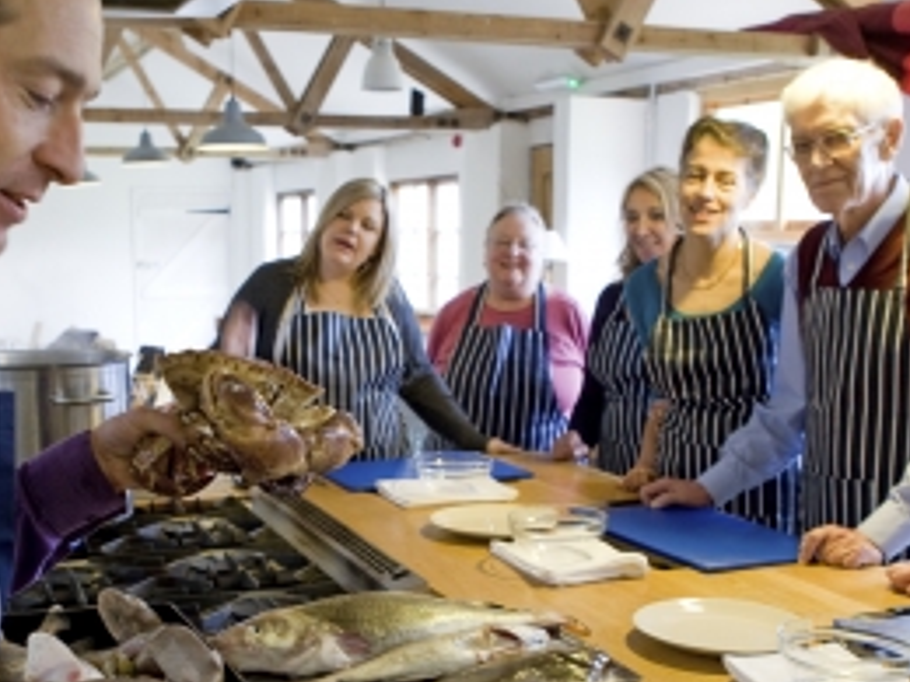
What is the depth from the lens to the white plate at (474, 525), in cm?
284.1
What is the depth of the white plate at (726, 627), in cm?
206.4
